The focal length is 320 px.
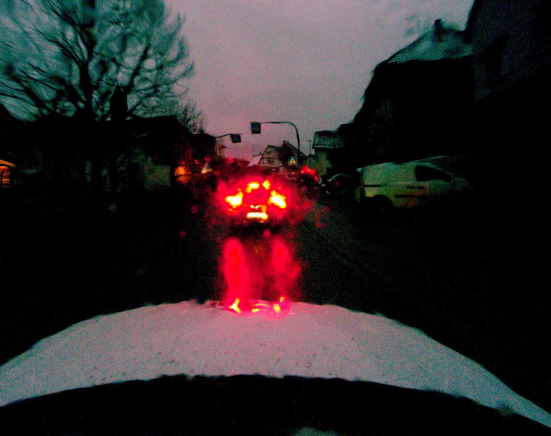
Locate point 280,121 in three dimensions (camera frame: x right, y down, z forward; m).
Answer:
(0.35, -7.90, 26.75)

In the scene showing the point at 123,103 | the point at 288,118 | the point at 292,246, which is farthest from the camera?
the point at 288,118

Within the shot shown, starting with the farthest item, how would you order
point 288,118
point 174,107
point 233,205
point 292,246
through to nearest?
point 288,118
point 174,107
point 233,205
point 292,246

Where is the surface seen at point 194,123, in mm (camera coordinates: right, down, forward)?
(-6734, -7670, 25560)

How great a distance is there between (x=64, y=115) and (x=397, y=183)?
11.5 meters

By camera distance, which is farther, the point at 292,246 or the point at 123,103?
the point at 123,103

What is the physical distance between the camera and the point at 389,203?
39.2 feet

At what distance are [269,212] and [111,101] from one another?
21.9 ft

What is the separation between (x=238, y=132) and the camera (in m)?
33.5

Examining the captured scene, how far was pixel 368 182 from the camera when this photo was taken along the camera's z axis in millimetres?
11748

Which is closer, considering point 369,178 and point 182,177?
point 369,178

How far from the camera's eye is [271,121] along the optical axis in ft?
88.2

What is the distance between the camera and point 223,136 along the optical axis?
1351 inches

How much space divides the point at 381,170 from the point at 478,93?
5.07 metres

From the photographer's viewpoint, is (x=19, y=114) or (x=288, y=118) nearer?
(x=19, y=114)

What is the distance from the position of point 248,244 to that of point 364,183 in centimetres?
465

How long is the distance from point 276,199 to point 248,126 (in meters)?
18.6

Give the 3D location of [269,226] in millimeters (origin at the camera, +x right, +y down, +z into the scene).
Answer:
(-195, 225, 9586)

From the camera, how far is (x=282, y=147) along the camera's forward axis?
89.2 ft

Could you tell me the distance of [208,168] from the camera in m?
35.5

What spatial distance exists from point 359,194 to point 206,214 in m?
26.5

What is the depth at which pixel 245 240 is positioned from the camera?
369 inches

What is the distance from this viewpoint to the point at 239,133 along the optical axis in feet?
110
